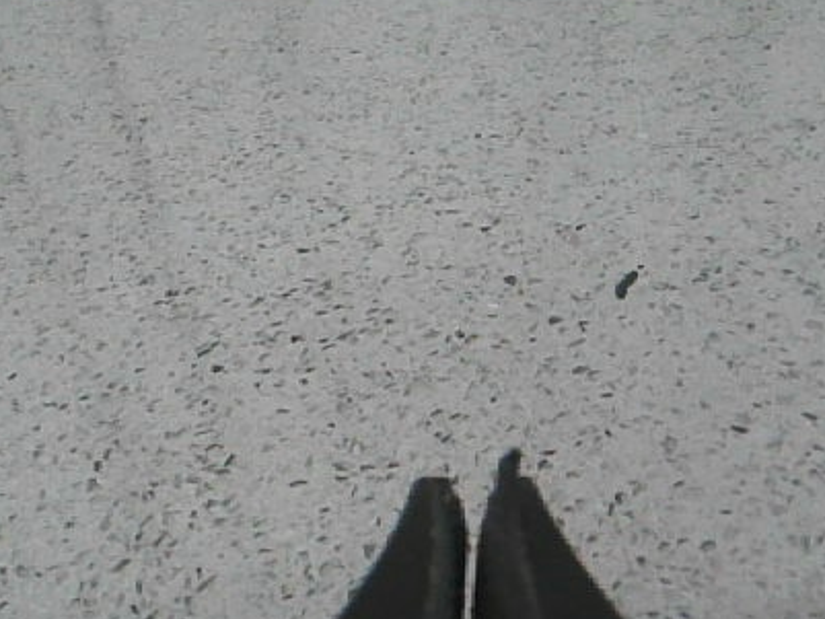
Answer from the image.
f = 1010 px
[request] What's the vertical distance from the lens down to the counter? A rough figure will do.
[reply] 14 cm.
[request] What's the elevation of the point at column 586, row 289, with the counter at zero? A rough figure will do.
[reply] 0 cm.
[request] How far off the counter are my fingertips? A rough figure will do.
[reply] 4 cm.
